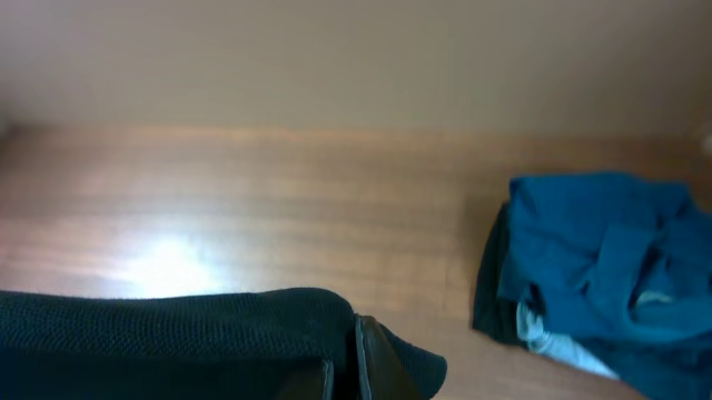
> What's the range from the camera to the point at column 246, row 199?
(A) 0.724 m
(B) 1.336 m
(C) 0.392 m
A
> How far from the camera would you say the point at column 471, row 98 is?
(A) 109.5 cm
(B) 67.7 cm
B
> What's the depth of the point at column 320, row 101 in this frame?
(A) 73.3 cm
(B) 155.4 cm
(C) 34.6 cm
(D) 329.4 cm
A
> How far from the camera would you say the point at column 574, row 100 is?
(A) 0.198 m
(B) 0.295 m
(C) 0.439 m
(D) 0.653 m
D
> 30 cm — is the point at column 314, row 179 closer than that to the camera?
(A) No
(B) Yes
A
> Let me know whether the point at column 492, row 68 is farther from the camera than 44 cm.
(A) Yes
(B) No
A
